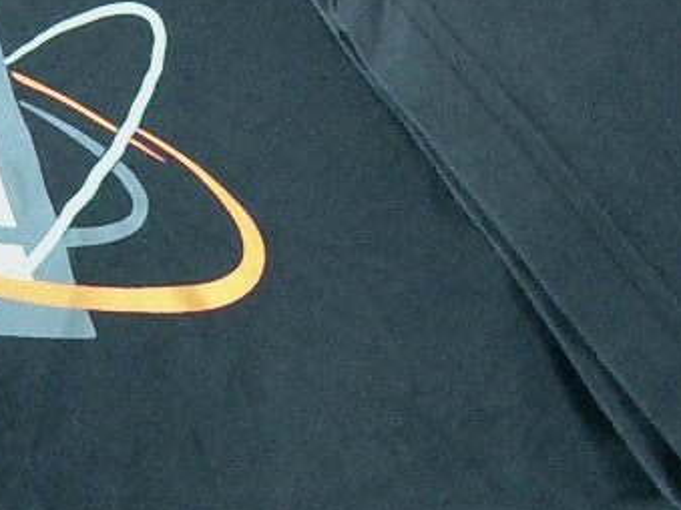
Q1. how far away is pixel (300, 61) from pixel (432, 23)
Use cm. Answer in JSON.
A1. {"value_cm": 4.1}

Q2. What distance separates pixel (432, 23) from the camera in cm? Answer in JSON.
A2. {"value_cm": 27.1}

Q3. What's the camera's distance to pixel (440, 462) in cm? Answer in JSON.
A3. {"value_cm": 26.3}

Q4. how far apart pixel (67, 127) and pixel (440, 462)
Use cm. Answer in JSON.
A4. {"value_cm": 15.4}

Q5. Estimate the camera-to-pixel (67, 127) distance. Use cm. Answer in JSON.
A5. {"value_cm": 29.0}

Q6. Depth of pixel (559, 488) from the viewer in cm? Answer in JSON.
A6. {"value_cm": 25.8}

